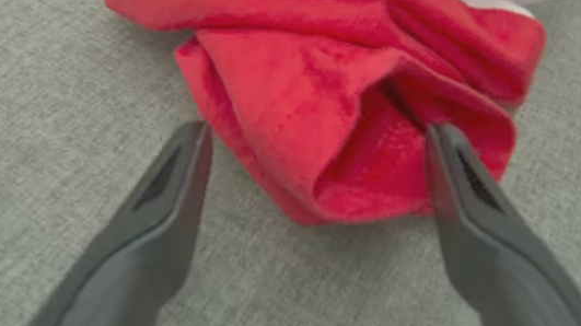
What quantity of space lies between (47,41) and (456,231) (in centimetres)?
12.0

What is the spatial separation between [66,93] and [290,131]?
7.0 centimetres

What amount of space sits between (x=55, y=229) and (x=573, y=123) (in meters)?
0.140

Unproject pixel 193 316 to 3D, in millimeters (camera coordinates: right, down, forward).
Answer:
(-19, 30, 108)

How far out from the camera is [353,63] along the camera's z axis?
0.101 metres

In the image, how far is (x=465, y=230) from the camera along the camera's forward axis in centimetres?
8.0

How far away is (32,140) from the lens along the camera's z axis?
12.6 centimetres

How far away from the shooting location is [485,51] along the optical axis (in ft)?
0.378

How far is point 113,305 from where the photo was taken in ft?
0.227

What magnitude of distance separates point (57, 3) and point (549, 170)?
0.147m

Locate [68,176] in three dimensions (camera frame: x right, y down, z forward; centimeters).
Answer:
(-5.0, 0.3, 12.2)

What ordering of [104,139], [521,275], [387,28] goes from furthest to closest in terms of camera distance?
[104,139] → [387,28] → [521,275]

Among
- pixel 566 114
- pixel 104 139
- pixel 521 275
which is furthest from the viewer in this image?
pixel 566 114

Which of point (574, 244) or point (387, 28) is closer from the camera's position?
point (387, 28)

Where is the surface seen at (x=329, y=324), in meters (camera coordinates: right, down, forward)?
(0.008, 0.033, 0.112)

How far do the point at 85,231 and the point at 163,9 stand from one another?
0.054 meters

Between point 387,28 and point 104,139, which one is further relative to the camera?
point 104,139

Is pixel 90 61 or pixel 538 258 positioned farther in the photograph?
pixel 90 61

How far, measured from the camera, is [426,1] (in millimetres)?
109

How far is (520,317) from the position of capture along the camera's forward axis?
69 millimetres

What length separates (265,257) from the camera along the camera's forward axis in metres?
0.117

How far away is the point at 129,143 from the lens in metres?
0.128

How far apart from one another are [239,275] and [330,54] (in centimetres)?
5.0
